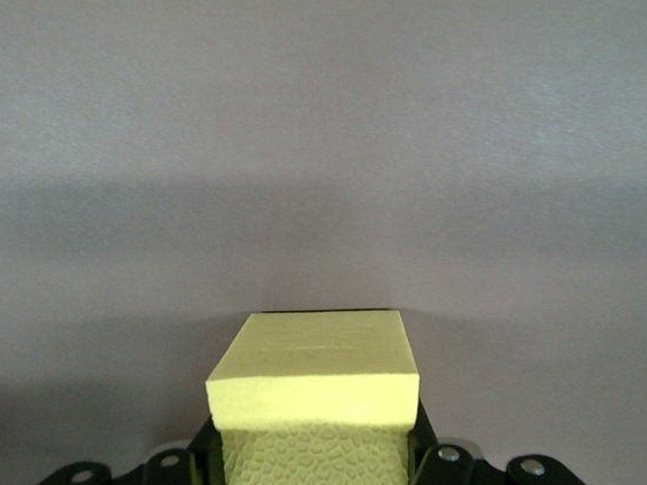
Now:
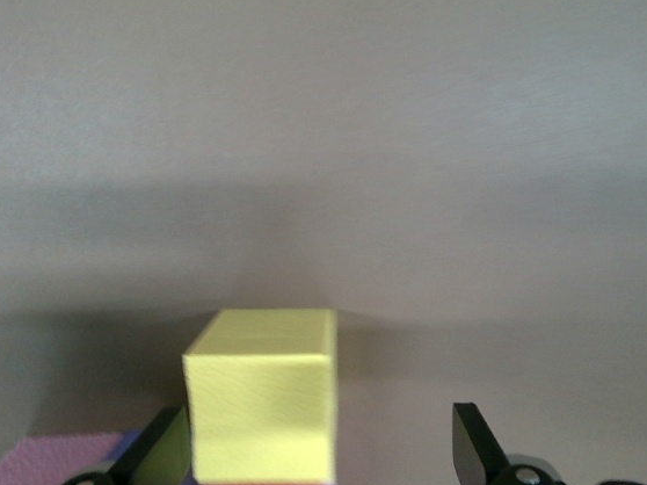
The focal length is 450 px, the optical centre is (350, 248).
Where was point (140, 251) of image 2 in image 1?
[179, 254]
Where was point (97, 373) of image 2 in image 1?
[114, 411]
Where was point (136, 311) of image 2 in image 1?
[168, 332]
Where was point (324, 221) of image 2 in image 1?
[421, 221]
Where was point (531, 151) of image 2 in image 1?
out of view
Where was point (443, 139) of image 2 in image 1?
[582, 121]
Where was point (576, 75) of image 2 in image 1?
out of view
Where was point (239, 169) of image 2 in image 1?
[315, 151]
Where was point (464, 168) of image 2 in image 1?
[606, 159]
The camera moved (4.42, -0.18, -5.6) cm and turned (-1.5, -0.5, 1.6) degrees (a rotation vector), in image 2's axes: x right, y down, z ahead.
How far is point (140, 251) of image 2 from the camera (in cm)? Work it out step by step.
In image 1: (179, 254)
Lens distortion: small
With the camera's turn undone = (179, 254) rotated by (1.5, 0.5, -1.6) degrees = (184, 247)
Parallax in x = 184 - 140 = 44 px
Pixels from centre = 184 - 350 = -166 px
Depth = (focal length × move right - pixels from centre × move ahead) / parallax = (450 × 4.42 - (-166) × (-5.6)) / 44 = (1989 - 929.6) / 44 = 1059.4 / 44 = 24.1 cm
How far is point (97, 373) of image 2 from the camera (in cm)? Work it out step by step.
In image 1: (114, 411)
Lens distortion: small
With the camera's turn undone = (114, 411) rotated by (1.5, 0.5, -1.6) degrees = (126, 403)
Parallax in y = 403 - 373 = 30 px
Pixels from centre = 403 - 248 = 155 px
Depth = (focal length × move down - pixels from centre × move ahead) / parallax = (450 × (-0.18) - 155 × (-5.6)) / 30 = (-81 - (-868)) / 30 = 787 / 30 = 26.2 cm
